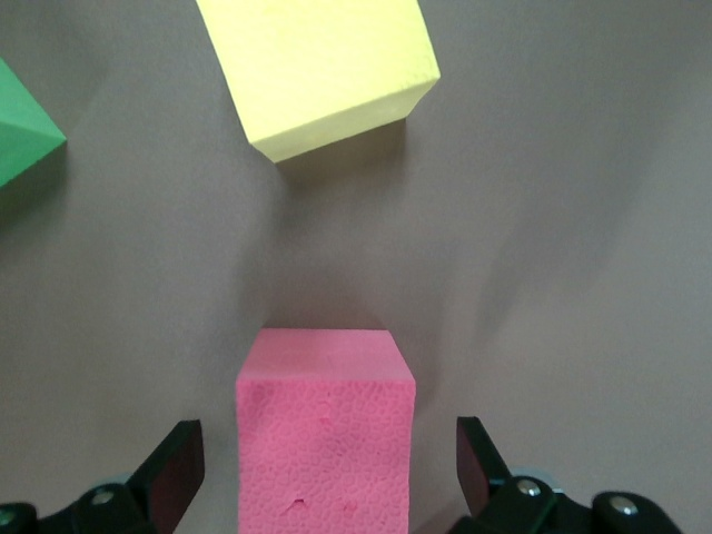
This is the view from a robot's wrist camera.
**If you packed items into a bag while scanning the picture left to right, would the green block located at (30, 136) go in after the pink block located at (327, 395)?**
no

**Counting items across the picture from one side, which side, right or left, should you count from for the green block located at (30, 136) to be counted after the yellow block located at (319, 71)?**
right

